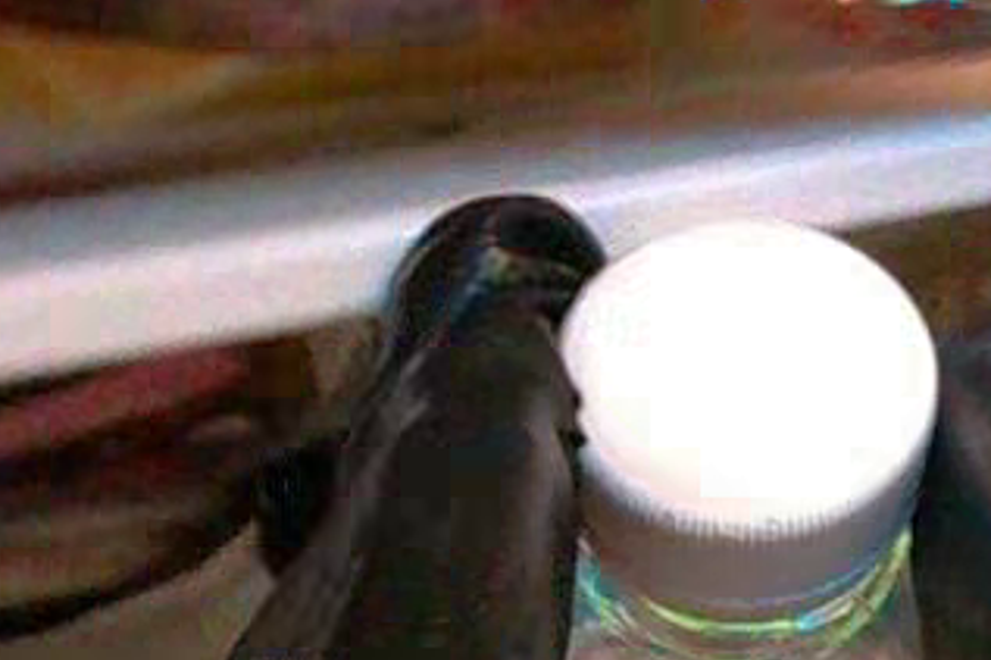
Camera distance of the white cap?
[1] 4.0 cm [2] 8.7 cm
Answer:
2
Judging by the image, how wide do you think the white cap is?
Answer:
2.4 cm.
